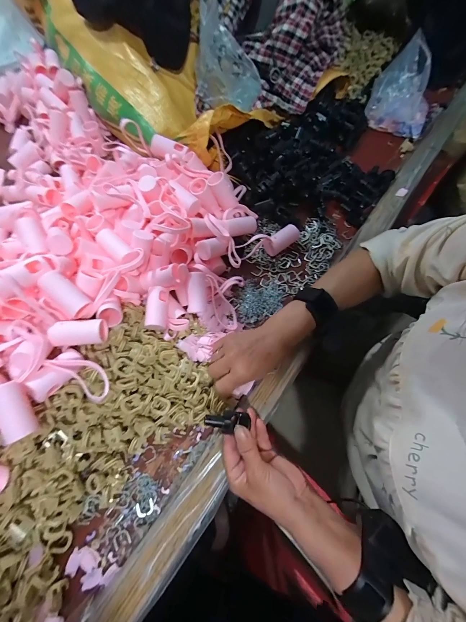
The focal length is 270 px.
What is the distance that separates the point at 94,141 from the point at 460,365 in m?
0.74

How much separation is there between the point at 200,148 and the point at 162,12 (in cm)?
23.9

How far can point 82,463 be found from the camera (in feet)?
1.12

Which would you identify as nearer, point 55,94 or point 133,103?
point 133,103

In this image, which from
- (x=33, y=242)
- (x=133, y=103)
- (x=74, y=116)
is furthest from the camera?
(x=74, y=116)

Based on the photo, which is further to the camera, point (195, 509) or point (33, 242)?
point (33, 242)

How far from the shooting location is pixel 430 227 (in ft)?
1.01

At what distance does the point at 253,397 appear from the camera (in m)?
0.38

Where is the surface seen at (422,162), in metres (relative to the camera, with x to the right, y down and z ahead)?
(0.382, -0.300, 0.549)

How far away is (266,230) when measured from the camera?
51.3cm

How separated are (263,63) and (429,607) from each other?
34.32 inches

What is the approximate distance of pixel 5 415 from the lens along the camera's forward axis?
0.937 ft

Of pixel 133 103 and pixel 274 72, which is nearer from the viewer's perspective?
pixel 133 103

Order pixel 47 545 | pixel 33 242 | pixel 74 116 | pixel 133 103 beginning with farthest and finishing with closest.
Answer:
pixel 74 116 > pixel 133 103 > pixel 33 242 > pixel 47 545

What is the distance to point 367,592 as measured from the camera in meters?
0.26

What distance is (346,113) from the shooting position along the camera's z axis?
593mm

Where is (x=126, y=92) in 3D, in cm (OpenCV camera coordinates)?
(-20.4, -41.9, 52.1)

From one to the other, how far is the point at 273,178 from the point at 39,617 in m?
0.66

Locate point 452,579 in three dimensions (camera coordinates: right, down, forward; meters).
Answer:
(0.155, 0.189, 0.192)

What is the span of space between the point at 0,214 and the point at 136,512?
0.58 metres

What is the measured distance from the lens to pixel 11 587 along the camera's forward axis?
0.965ft

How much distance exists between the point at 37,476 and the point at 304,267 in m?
0.48

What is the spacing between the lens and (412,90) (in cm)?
55.2
